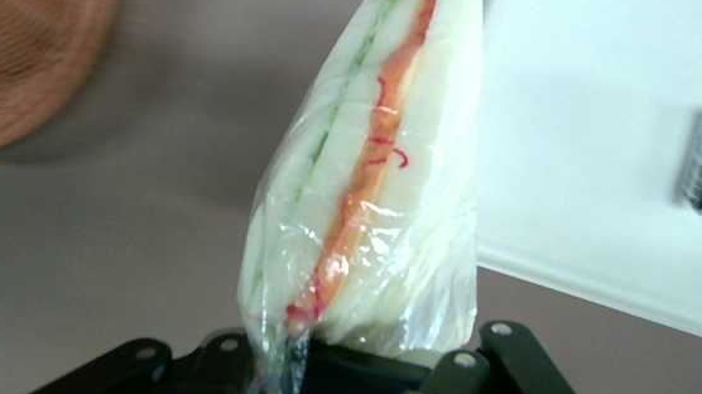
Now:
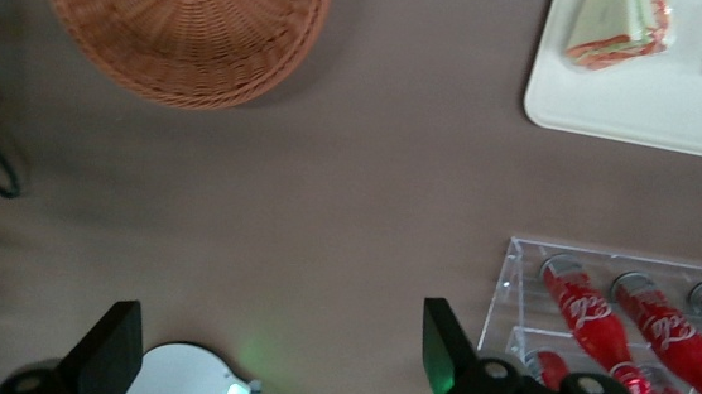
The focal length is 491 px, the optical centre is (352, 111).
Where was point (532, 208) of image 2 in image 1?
hidden
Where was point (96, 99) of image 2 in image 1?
out of view
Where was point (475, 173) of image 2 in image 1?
hidden
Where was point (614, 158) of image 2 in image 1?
[535, 309]
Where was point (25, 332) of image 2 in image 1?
out of view
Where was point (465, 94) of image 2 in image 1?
hidden
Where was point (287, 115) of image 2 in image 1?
[61, 182]
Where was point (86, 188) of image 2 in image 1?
out of view
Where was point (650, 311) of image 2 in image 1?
out of view
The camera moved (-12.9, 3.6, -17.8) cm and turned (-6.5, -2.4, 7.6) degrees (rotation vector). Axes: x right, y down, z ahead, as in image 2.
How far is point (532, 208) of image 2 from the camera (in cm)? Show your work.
Same point in image 1: hidden, so can't triangulate
Depth ≈ 59.5 cm
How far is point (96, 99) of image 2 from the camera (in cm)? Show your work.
Same point in image 1: out of view, so can't triangulate
Depth ≈ 58.0 cm
